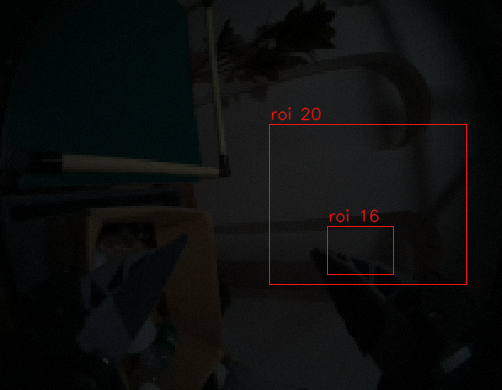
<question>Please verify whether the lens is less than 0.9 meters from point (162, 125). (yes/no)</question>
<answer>Yes</answer>
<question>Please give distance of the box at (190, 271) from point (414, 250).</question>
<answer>2.20 meters</answer>
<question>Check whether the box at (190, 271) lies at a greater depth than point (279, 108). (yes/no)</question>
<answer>No</answer>
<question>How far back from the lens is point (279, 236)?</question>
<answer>2.03 meters</answer>
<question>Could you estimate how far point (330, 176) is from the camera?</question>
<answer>1.60 meters</answer>
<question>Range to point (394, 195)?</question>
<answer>1.46 meters</answer>
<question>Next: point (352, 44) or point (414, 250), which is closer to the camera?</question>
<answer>Point (352, 44)</answer>
